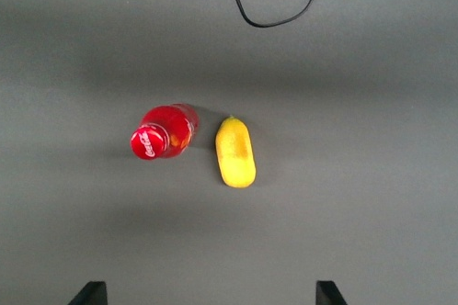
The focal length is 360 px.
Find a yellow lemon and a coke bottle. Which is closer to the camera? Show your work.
Yellow lemon: pixel (235, 152), depth ≈ 41.5 cm
Coke bottle: pixel (163, 131), depth ≈ 28.4 cm
Depths: 28.4 < 41.5
Answer: coke bottle
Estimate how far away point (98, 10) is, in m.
0.426
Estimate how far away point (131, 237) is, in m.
0.481
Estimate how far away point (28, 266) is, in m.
0.488
